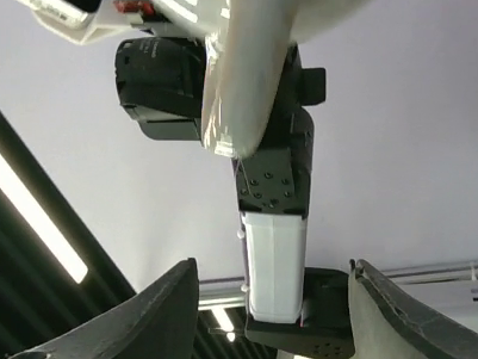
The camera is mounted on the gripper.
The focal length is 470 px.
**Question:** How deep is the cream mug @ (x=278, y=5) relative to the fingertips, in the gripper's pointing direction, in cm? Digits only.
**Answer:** 3.5

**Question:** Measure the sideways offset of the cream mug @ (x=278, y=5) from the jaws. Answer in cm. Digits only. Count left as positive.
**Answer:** -0.2

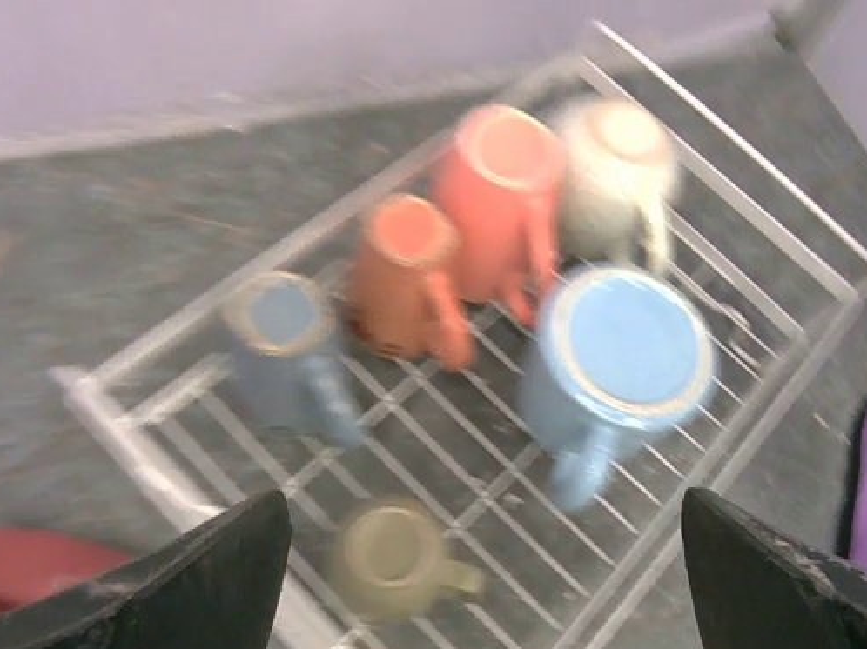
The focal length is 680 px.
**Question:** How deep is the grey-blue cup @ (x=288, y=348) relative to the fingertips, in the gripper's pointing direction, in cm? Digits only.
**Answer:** 15.1

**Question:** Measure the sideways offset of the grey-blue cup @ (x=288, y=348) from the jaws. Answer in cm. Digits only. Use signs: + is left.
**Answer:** +9.4

